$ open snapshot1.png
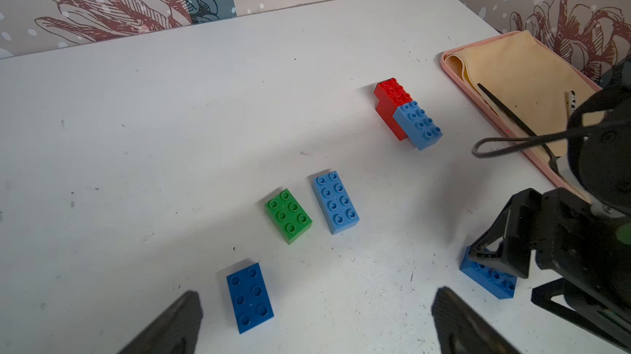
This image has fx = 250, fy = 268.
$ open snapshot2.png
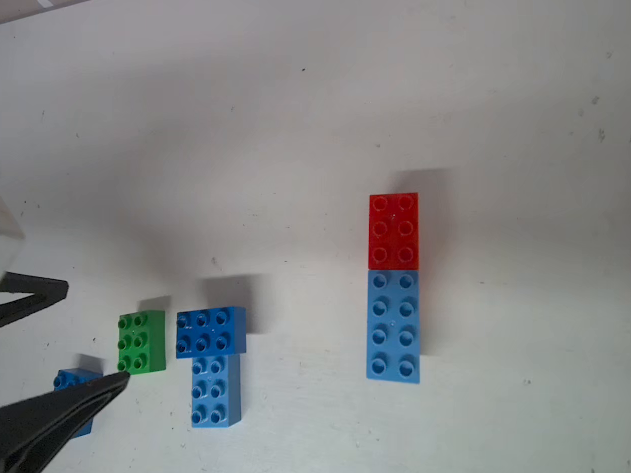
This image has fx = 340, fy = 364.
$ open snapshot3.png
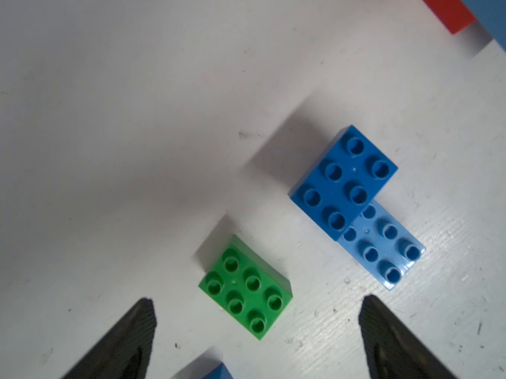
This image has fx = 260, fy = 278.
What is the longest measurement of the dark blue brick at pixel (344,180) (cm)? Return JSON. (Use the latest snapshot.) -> {"result_cm": 4.8}
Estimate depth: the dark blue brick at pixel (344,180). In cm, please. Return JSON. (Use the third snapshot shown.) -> {"result_cm": 13.2}
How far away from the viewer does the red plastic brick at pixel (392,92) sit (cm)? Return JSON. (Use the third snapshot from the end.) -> {"result_cm": 35.5}
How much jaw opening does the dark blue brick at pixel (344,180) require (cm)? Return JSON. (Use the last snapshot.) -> {"result_cm": 3.2}
